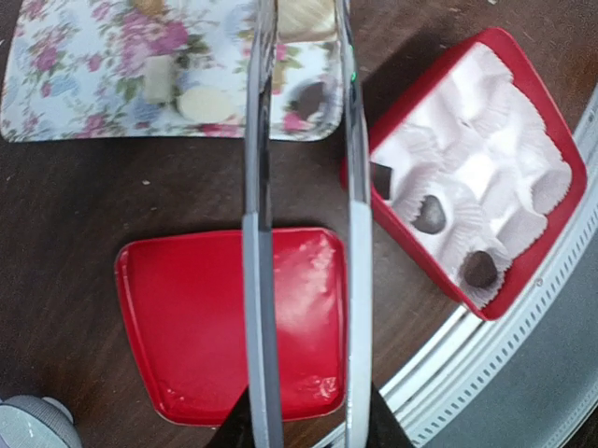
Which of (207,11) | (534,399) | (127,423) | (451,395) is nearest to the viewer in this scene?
(207,11)

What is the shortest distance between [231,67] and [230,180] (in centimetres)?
8.8

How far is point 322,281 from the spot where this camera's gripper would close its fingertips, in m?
0.164

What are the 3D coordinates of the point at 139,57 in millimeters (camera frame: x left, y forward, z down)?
(132, 198, -139)

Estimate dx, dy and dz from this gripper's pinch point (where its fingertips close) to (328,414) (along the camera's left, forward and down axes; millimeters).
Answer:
(-21, 194, 133)

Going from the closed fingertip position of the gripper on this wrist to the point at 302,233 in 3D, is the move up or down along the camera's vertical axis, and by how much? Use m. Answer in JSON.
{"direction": "up", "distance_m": 0.053}

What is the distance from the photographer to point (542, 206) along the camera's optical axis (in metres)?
0.257

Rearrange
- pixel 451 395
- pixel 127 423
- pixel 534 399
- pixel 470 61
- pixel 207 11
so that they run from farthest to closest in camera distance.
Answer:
pixel 534 399
pixel 451 395
pixel 127 423
pixel 470 61
pixel 207 11

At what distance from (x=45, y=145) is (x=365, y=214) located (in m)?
0.284

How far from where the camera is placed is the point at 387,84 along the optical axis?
0.234 metres

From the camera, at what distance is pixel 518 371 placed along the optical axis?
31.8 centimetres

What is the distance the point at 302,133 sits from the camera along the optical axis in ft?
0.721

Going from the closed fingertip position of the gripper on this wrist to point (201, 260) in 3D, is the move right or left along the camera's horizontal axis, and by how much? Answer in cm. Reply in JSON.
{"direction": "left", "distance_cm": 8.5}

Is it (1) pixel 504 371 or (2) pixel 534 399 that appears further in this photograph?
(2) pixel 534 399

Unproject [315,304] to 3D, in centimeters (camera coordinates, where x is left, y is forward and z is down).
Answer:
(-0.7, 25.9, 6.0)

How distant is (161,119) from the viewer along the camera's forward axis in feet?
0.693

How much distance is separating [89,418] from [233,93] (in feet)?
1.199

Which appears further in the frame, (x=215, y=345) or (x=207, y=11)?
(x=215, y=345)

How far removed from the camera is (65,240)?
21.8cm

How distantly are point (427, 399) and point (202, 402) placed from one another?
238 mm

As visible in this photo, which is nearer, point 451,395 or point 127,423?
point 127,423

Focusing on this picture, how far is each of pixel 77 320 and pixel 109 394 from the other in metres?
0.086

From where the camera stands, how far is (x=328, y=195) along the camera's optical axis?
245 mm

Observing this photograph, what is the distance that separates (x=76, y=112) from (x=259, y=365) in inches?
10.18

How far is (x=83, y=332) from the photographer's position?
0.771 ft

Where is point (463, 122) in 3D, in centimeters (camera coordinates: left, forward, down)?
(-12.9, 22.7, -9.1)

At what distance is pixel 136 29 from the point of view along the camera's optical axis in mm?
191
